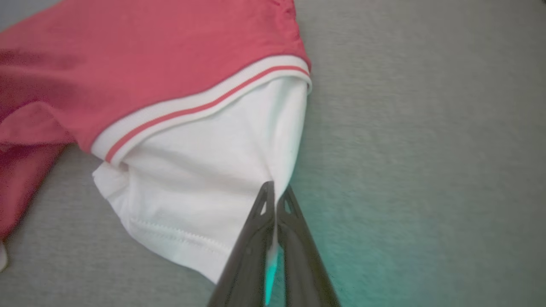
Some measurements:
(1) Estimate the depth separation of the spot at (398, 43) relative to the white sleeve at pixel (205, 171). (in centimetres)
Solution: approximately 4.9 cm
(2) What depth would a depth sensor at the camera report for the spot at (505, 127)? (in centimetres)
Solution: approximately 13.4 cm
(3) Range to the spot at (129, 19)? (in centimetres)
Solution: approximately 15.8 cm
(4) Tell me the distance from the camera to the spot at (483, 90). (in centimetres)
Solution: approximately 14.5 cm
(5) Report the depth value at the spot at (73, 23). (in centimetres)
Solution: approximately 15.5 cm
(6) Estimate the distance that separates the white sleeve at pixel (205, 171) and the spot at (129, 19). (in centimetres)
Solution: approximately 14.8 cm
